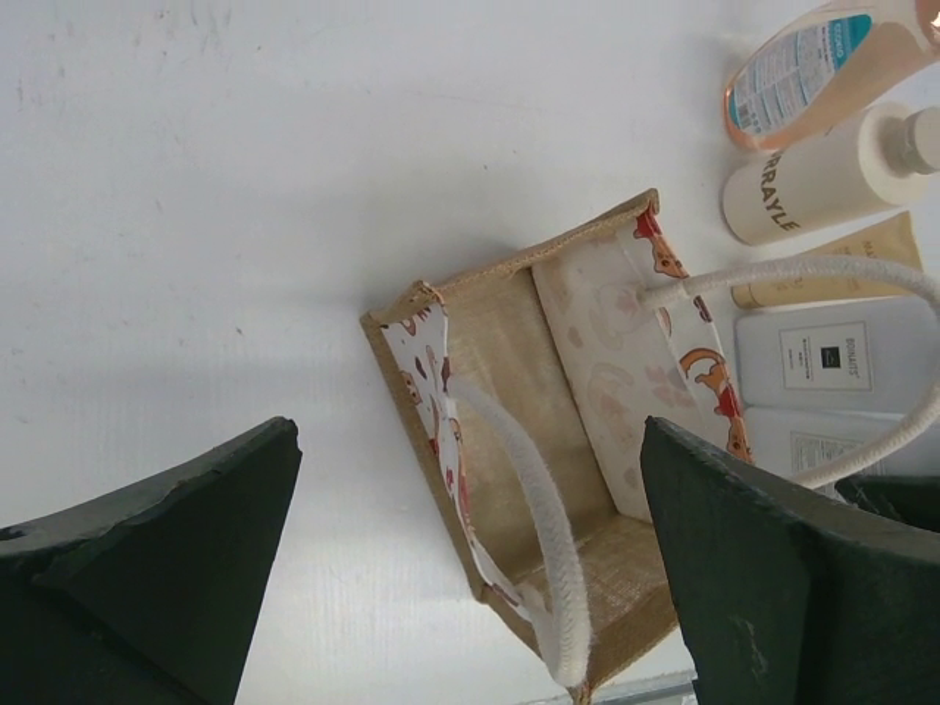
Question: How far should the end effector advance along its axis to be level with the white loop handle at x=814, y=265, in cm? Just the number.
Answer: 11.6

Question: How big is the sideways gap from the hand to the white bottle at x=867, y=168, and which way, in cm? Just the number. Count right as positive.
Answer: +25.2

Question: fingers to the bag at x=544, y=353 how far
[cm] Just the number.
Answer: 28.7

Question: What left-right shift would put the TCP in line with the white loop handle at x=814, y=265, in cm? Just the number. Positive means right.
Answer: +15.2

